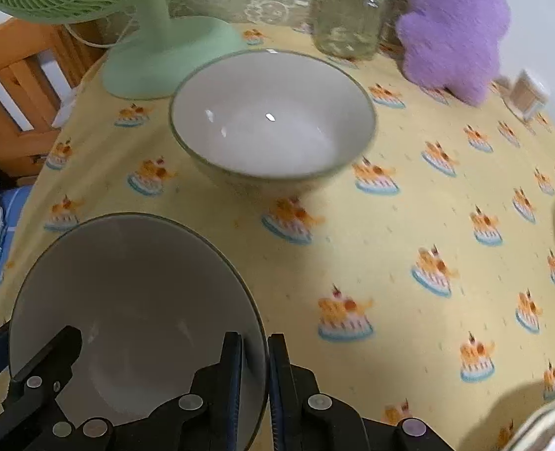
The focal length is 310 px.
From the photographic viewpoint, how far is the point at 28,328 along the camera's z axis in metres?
0.104

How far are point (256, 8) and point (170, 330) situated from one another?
0.409 m

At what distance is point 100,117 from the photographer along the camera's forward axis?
0.850 feet

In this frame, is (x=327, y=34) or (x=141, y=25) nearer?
(x=141, y=25)

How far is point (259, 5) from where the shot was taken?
13.34 inches

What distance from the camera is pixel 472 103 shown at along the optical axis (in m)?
0.308

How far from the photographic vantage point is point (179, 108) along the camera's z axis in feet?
0.572

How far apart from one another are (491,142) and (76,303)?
1.353 feet

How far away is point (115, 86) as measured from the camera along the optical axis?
27.6cm

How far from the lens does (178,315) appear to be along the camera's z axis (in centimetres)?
13.7

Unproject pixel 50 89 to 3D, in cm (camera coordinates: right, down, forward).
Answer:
(-41.1, -27.5, 41.5)

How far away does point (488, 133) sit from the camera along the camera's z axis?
292 mm

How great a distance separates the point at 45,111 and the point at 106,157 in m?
0.405

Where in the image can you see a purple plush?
[452,21]

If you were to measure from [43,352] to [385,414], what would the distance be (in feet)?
0.641

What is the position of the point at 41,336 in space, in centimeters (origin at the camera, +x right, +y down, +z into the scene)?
(-11.4, 5.0, 10.8)

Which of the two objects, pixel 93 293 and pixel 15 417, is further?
pixel 93 293

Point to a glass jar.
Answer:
(348, 1)
